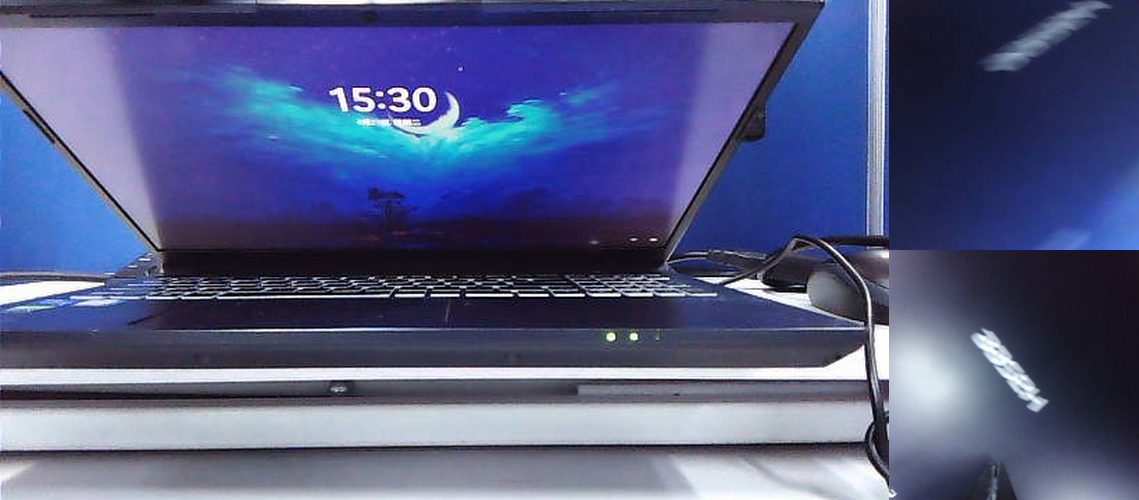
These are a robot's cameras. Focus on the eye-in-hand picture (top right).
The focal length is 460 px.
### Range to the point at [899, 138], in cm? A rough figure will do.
24 cm

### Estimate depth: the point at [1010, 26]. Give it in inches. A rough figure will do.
10 in

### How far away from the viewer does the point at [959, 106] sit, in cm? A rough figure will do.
25 cm

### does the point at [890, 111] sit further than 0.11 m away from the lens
Yes

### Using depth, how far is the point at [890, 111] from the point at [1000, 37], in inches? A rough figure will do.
3 in

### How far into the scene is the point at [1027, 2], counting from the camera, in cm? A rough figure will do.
27 cm

